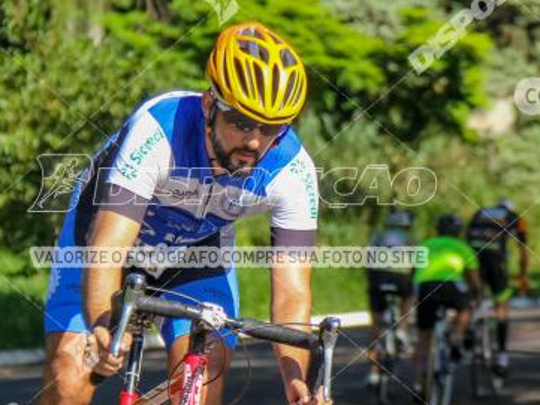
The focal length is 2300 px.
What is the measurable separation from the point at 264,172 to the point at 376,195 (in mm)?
35346

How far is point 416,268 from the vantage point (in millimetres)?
21613

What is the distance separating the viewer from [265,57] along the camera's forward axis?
265 inches

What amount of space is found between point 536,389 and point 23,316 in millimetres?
7899

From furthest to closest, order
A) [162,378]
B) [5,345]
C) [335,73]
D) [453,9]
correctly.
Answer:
[453,9], [335,73], [5,345], [162,378]

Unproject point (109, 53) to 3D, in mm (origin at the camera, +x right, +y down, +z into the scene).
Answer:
(-2192, -2048, 31469)

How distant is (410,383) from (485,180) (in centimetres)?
2499

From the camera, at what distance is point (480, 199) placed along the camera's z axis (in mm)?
47343

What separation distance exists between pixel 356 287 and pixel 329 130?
289 cm

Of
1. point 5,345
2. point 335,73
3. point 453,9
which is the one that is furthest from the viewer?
point 453,9

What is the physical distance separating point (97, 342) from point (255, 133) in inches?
31.0

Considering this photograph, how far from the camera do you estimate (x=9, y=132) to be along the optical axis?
30627 millimetres

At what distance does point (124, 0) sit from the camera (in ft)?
121

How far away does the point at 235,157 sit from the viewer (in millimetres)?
6949

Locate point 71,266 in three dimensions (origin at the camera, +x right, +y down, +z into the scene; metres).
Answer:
(-0.63, 0.20, 7.30)

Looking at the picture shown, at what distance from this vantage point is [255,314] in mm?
32694

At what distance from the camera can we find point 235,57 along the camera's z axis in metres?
6.71

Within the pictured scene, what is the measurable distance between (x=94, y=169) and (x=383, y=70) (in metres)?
28.9

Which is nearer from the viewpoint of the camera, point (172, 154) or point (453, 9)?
point (172, 154)

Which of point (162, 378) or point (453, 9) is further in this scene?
point (453, 9)

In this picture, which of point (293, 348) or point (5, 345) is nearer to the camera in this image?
point (293, 348)

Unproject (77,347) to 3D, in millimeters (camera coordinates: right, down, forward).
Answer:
(-603, 453, 7162)

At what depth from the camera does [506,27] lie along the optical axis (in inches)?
1808
